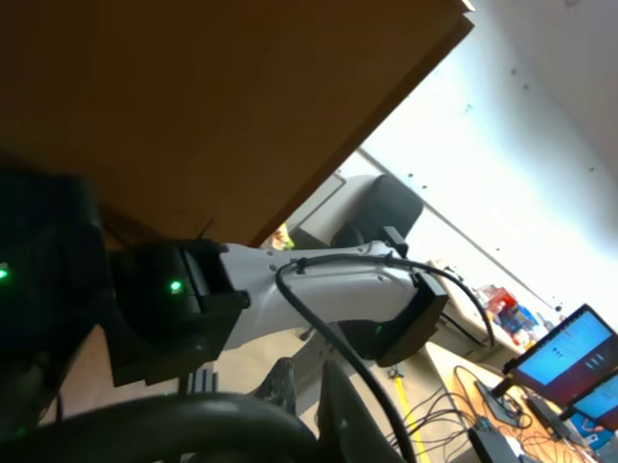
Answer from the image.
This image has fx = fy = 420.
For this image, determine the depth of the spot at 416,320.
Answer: 0.391 metres.
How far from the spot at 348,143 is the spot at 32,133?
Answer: 0.639 metres.
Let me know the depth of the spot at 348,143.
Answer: 0.911 metres.
